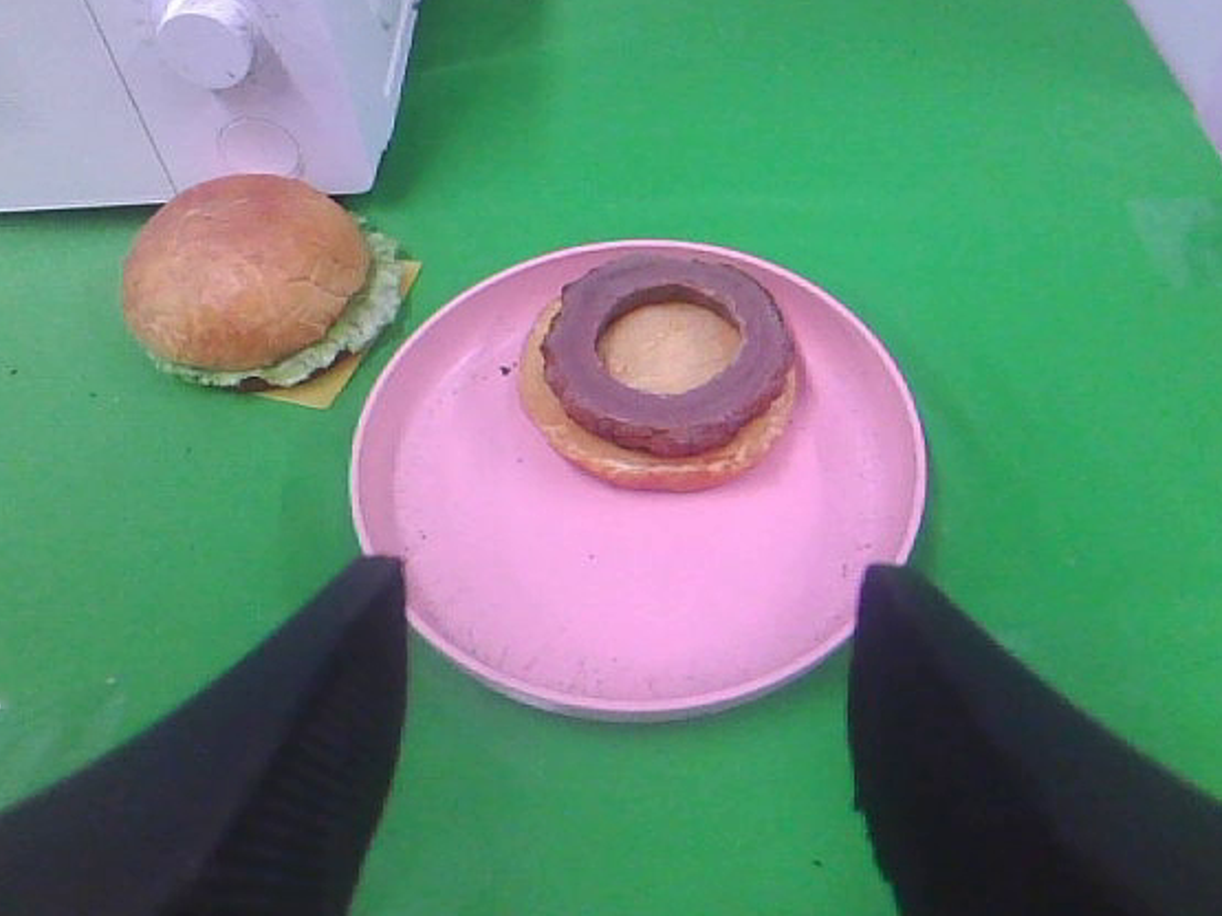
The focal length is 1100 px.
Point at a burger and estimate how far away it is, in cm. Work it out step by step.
Location: (254, 280)
Edges: (124, 280), (399, 280)
Apparent size = 399 − 124 = 275 px
Physical size ≈ 10.8 cm
Depth = focal length × physical size ÷ apparent size = 1100 × 10.8 ÷ 275 = 43.2 cm
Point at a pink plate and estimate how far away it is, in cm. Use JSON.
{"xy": [593, 600], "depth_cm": 38.0}
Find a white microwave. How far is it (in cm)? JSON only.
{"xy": [153, 29], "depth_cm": 44.2}
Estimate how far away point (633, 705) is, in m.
0.337
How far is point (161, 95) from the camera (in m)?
0.465
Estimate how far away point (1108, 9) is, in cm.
57.7
